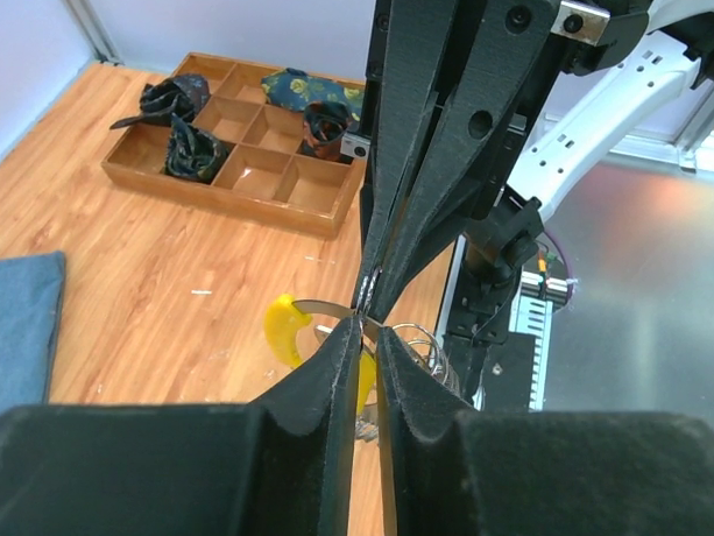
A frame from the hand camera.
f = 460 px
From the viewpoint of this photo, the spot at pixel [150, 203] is 26.0 inches away.
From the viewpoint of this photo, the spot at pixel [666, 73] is 16.0 inches away.
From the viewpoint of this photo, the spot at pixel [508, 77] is 5.8 inches away.
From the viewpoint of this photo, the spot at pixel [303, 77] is 26.8 inches away.
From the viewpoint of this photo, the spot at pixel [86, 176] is 27.3 inches away.
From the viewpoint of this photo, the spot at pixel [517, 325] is 21.3 inches away.
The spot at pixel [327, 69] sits 30.5 inches from the camera.
